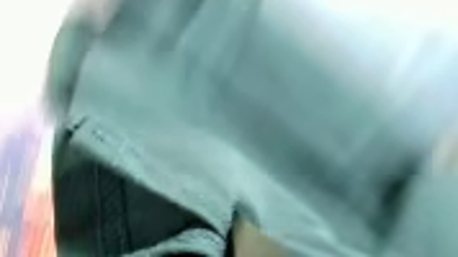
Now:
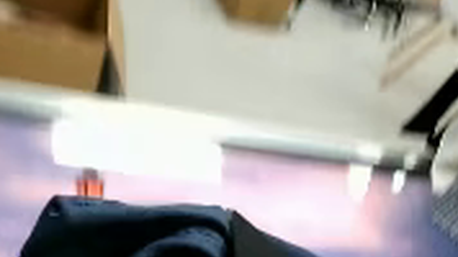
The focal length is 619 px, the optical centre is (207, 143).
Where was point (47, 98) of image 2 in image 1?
out of view
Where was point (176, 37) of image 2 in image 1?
out of view
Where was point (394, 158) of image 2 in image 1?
out of view
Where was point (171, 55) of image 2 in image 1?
out of view
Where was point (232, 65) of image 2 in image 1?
out of view
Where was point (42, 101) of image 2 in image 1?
out of view
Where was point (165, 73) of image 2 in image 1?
out of view
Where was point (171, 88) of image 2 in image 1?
out of view
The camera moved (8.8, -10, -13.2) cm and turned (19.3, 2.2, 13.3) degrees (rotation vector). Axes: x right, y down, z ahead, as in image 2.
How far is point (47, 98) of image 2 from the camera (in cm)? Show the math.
In image 1: out of view, so can't triangulate
Depth ~ 108.4 cm
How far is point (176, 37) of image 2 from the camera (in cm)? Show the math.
In image 1: out of view, so can't triangulate
Depth ~ 295.5 cm
